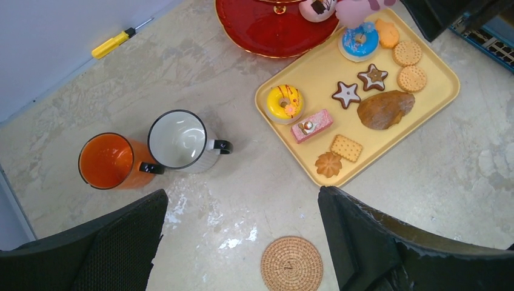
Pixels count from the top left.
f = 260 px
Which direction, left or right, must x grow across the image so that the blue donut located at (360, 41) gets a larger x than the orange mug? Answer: right
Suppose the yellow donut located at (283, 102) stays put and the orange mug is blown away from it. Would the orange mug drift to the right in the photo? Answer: no
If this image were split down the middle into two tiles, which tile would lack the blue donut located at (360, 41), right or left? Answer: left
